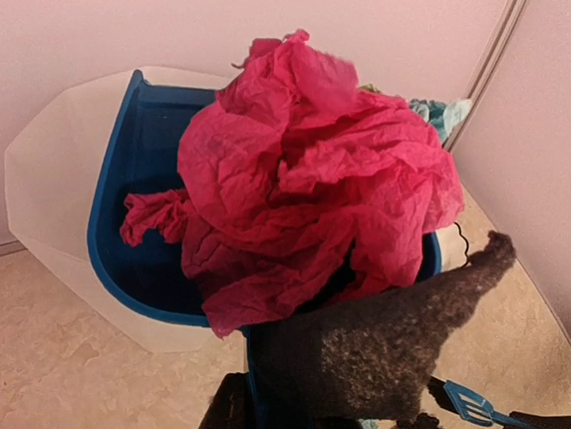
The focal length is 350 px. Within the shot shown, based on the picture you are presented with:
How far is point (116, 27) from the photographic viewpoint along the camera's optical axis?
321 mm

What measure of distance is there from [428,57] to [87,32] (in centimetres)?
54.0

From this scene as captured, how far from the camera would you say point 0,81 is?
29.1cm

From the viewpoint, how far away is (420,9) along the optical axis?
0.462 meters

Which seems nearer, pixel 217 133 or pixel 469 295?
pixel 469 295

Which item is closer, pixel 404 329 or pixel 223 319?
pixel 404 329

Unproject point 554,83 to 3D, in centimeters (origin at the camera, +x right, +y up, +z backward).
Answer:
(51.6, 24.8, -50.3)

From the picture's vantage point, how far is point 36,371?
0.356 meters

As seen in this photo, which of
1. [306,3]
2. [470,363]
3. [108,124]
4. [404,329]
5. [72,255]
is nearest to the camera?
[404,329]

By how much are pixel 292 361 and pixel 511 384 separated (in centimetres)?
57.8

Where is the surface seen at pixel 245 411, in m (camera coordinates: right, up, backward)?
(-0.009, -0.045, -0.071)

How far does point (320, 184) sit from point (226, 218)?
0.028 metres

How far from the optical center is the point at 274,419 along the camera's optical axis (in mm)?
71

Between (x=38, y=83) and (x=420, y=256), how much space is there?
0.430 m

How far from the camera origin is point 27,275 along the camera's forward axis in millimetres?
434

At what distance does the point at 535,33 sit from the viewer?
502 mm

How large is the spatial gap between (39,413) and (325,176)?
479 millimetres

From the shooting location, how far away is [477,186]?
0.757m

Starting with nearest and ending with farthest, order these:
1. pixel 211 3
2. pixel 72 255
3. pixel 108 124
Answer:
pixel 72 255
pixel 108 124
pixel 211 3

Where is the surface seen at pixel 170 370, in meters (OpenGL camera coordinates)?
(-0.145, -0.199, -0.402)

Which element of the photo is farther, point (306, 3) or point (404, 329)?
point (306, 3)

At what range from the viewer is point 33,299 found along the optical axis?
16.37 inches

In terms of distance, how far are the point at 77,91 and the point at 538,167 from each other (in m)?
0.777
